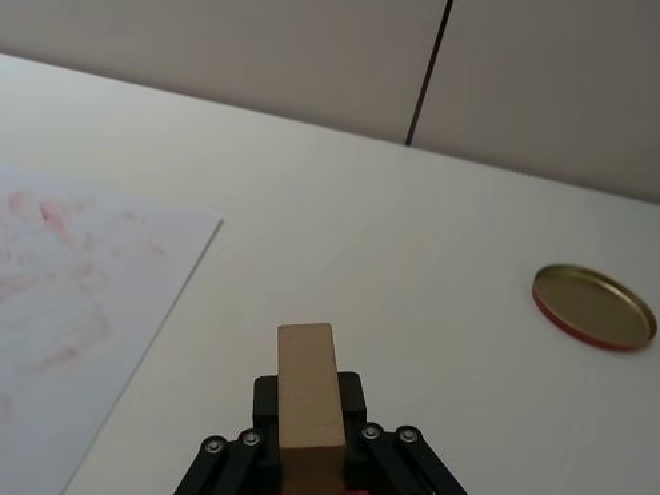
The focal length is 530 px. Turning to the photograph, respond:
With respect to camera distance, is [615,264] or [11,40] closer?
[615,264]

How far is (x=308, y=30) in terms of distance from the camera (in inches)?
16.85

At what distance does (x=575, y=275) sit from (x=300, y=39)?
277mm

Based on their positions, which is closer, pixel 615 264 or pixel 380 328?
pixel 380 328

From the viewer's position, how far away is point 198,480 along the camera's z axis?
0.415ft

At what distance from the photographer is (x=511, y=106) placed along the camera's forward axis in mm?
444

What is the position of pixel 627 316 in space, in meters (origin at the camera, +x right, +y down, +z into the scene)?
(0.171, 0.040, 0.310)

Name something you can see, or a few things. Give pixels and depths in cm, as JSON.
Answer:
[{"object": "upright stamp", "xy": [307, 395], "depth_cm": 14.7}]

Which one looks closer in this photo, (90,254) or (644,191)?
(90,254)

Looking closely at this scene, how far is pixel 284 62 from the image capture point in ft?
1.455

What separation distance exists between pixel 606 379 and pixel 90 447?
24.2cm

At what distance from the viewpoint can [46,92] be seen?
38.9 cm

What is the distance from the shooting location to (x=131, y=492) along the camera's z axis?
0.564 feet

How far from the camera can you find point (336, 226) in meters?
0.326

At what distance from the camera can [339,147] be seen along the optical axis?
1.357 ft

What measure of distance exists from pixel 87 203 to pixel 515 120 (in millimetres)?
343

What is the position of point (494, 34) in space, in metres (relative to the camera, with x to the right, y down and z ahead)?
(0.127, -0.167, 0.418)

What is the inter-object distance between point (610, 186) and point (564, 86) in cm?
10.1
